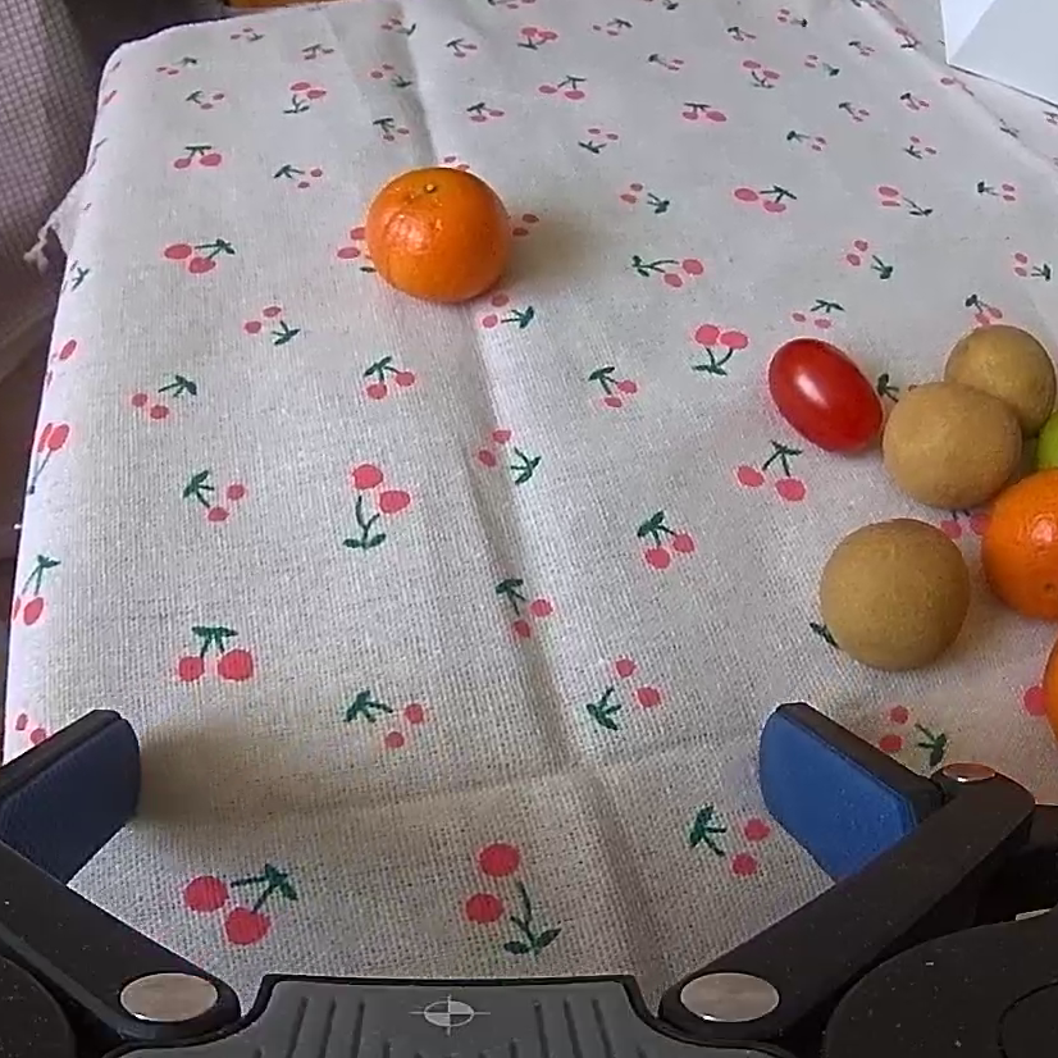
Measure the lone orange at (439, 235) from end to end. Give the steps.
Actual span ~ 3.3 cm
Opposite edges: (364, 235), (514, 235)
Span in pixels = 514 - 364 = 150 px
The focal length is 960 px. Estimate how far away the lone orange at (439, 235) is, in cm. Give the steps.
Distance from the camera = focal length * actual span / span in pixels = 960 * 3.3 / 150 = 21.1 cm
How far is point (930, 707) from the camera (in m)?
0.15
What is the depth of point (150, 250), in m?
0.23
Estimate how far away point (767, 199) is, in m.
0.24
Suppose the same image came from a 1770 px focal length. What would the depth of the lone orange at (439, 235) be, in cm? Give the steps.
Distance from the camera = focal length * actual span / span in pixels = 1770 * 3.3 / 150 = 38.9 cm
